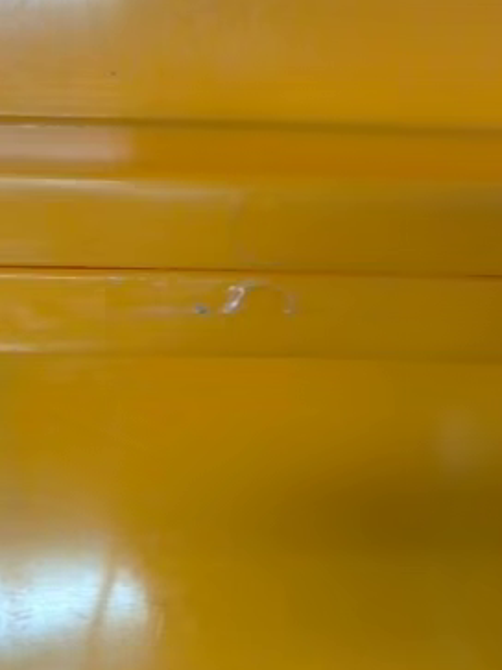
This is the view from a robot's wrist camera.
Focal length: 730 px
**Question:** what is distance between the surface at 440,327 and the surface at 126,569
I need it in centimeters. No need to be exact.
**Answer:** Around 13 centimeters.

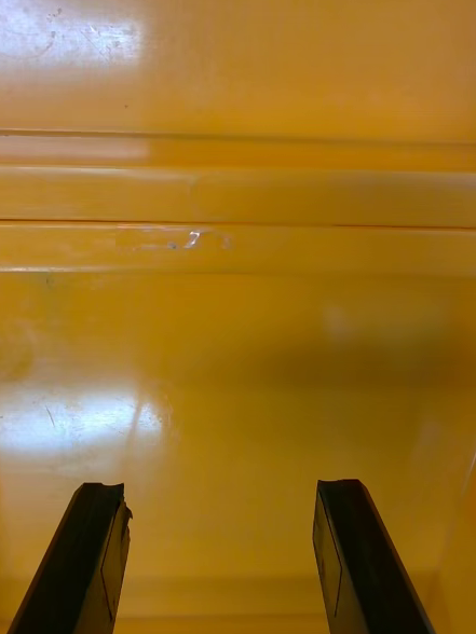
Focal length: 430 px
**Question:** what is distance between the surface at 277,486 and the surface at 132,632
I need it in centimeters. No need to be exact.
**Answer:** Around 15 centimeters.

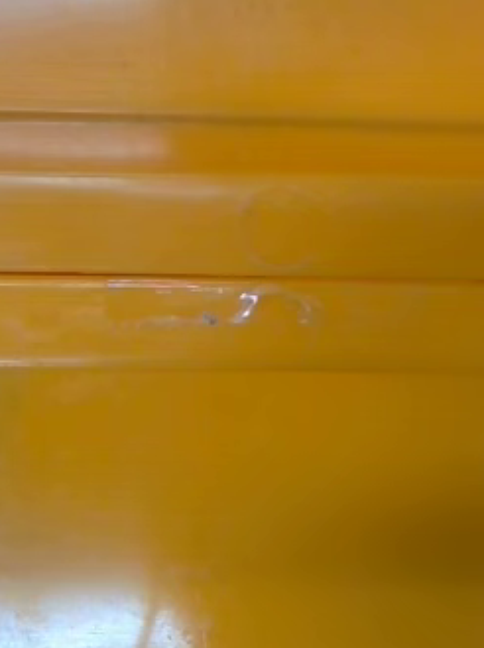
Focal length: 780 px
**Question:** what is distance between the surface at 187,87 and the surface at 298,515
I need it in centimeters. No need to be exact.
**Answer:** Around 11 centimeters.

